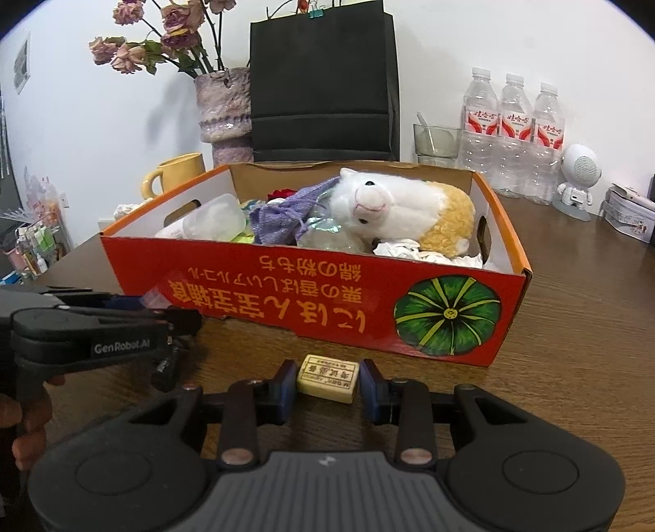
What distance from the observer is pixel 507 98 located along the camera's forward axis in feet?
1.226

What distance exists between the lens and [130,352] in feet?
0.393

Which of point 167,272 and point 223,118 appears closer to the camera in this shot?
point 167,272

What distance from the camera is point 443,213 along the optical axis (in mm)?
212

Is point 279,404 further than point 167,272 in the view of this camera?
No

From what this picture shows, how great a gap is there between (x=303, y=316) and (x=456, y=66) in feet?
1.746

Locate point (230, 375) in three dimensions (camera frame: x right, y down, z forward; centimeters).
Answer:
(-6.3, 5.1, 18.2)

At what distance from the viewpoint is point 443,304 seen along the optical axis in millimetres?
151

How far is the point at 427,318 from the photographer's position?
0.161 metres

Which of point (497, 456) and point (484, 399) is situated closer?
point (497, 456)

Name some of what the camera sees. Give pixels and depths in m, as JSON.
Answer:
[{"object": "yellowish eraser", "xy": [328, 379], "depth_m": 0.150}]

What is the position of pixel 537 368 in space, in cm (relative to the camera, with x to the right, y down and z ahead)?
(14.1, 5.0, 16.7)

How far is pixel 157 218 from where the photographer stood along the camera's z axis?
0.927 feet

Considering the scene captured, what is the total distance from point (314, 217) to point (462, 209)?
0.390 ft

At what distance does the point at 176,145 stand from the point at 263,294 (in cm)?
76.0

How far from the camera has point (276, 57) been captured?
403 mm

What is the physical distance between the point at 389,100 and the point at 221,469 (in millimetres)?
489

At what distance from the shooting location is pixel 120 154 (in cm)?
78.4
